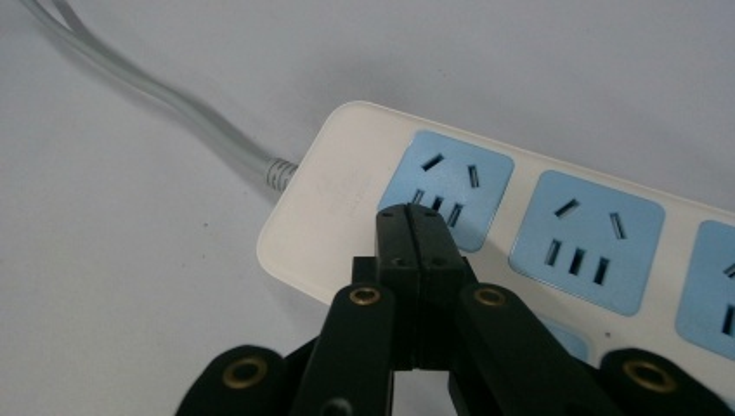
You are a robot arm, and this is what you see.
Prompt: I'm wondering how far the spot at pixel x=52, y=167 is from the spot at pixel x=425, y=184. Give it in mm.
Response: 193 mm

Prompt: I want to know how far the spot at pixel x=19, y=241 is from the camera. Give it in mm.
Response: 176 mm

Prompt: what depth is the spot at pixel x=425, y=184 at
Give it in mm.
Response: 115 mm

